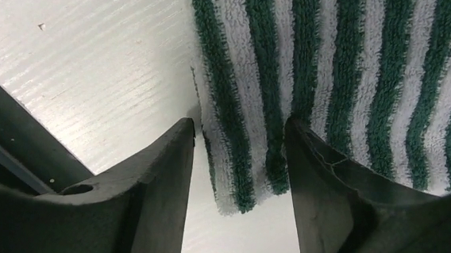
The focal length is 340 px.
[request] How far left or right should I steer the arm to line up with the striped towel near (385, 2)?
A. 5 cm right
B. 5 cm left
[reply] A.
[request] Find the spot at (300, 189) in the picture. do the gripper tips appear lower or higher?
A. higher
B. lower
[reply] A.
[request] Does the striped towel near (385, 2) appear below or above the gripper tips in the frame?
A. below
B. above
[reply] B.
